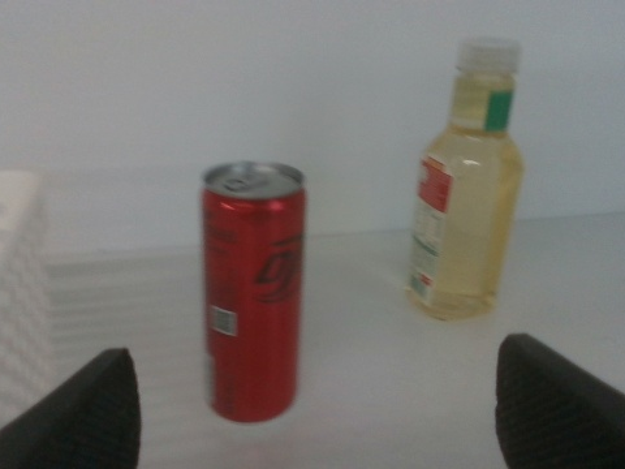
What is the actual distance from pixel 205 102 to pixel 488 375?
0.318 m

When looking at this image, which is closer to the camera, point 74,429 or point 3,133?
point 74,429

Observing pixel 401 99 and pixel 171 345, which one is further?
pixel 401 99

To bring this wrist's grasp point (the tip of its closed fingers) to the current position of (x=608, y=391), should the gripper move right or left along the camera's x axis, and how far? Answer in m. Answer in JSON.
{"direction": "right", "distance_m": 0.045}

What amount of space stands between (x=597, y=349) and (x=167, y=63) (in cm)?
40.9

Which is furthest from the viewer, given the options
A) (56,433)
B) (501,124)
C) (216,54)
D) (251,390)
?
(216,54)

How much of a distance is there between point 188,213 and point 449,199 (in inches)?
9.62

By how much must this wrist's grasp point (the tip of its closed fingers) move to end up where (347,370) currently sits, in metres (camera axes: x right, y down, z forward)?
(0.023, 0.065, 0.297)

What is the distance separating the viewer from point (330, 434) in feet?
1.181

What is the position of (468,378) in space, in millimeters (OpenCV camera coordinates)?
(108, 100, 415)

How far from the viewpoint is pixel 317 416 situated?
14.74 inches

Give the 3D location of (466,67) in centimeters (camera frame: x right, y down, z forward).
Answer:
(10.5, -11.4, 40.6)

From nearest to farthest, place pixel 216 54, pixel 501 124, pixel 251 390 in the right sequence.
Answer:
pixel 251 390
pixel 501 124
pixel 216 54

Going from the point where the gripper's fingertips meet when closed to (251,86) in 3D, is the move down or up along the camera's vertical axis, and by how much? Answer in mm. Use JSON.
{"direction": "up", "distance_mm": 160}

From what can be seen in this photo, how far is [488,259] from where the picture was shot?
1.482 feet

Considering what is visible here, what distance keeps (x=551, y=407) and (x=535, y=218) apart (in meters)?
0.600

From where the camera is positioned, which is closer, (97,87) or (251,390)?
(251,390)

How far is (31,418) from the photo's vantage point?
0.087 m

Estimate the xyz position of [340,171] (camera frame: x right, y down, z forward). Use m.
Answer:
(0.027, -0.061, 0.565)

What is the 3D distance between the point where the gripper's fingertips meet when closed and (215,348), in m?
0.225

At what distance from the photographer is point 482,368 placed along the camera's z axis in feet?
1.399

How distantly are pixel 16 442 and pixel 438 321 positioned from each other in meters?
0.425

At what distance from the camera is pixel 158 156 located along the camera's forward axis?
518 mm

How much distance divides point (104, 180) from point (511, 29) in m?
0.396

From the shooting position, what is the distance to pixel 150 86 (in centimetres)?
49.2

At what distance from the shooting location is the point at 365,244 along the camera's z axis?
60.4 cm

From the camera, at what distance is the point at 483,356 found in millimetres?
439
